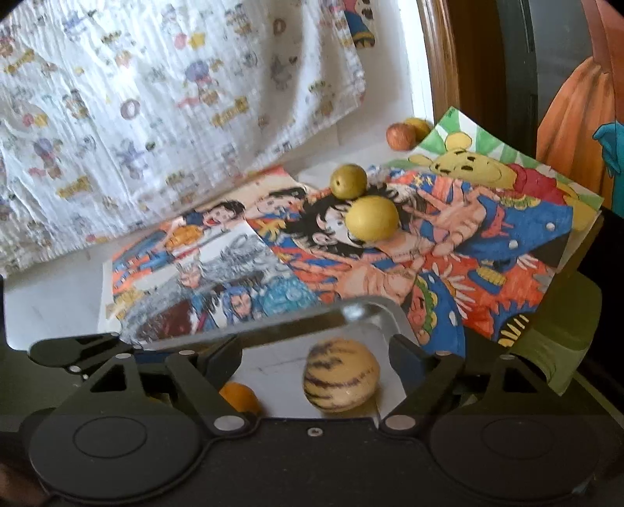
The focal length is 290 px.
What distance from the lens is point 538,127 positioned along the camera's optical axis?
1.645 ft

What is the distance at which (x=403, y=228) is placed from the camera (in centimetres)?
35.7

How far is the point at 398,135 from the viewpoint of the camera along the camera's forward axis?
1.792ft

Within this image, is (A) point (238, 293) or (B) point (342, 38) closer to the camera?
(A) point (238, 293)

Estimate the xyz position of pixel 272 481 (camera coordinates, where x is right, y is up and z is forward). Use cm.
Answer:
(-0.7, -3.7, 4.0)

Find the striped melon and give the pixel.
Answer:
(341, 380)

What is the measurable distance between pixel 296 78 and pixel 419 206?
1.070 feet

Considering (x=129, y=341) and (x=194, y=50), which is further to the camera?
(x=194, y=50)

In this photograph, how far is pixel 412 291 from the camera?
0.889 ft

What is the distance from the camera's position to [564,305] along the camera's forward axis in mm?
464

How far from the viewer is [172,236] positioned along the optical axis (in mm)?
474

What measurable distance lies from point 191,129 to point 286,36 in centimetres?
24.3

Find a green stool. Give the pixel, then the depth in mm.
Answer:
[557,343], 437 mm

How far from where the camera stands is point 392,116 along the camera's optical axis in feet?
1.961

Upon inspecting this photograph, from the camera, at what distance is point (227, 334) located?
10.13 inches

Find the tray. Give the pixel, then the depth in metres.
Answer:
(362, 312), 0.253 metres

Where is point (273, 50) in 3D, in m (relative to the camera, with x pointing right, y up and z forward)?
(-0.073, 0.384, 0.404)

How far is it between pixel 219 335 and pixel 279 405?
3.55 inches

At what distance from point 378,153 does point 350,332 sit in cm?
46.0

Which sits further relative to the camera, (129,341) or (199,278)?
(199,278)

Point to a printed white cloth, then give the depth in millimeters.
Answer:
[155, 97], 354 millimeters
